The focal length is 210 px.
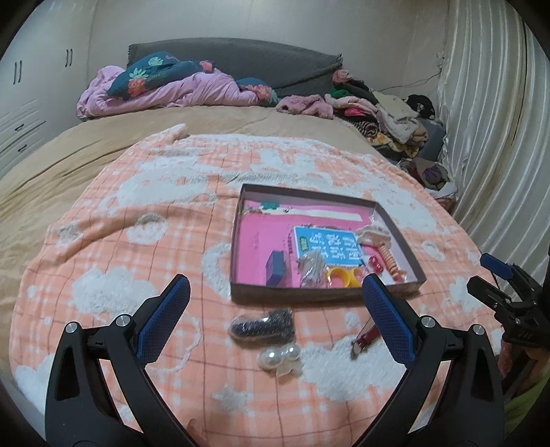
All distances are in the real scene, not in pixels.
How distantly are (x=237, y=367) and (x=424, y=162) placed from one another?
74.23 inches

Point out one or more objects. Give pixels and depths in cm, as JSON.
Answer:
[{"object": "dark beaded pouch", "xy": [263, 324], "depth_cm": 20.4}, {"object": "fuzzy peach-checked blanket", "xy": [144, 220], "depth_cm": 31.1}]

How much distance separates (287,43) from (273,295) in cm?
229.8

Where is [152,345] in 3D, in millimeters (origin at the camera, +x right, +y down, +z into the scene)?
(-48, 49, 61)

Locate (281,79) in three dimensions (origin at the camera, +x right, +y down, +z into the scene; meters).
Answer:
(0.067, -1.313, 1.687)

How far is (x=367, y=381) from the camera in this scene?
0.595 feet

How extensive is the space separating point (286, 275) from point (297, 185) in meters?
0.292

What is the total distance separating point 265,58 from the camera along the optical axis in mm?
1574

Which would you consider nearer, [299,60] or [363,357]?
[363,357]

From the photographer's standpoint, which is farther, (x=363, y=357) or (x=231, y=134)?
(x=231, y=134)

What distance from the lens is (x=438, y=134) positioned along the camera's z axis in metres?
1.403

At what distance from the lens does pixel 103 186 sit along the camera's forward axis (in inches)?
14.82

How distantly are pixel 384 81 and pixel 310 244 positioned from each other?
242.1 cm

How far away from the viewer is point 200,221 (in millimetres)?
339

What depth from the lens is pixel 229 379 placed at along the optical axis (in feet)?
0.560

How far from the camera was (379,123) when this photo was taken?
1503mm

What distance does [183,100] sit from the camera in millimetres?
1161

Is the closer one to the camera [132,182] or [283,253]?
[283,253]
